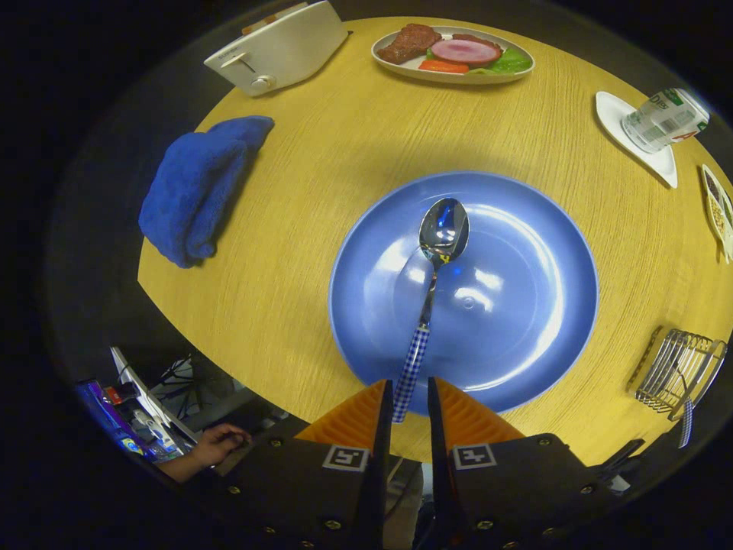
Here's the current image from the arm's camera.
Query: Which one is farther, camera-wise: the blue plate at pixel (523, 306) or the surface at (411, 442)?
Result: The surface at (411, 442).
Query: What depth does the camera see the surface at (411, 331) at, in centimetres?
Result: 18.3cm.
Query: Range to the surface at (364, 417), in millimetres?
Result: 98mm.
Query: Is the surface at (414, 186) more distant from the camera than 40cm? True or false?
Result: False.
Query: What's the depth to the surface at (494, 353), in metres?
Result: 0.166m.
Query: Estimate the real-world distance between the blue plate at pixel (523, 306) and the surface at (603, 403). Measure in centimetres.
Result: 17.2cm.
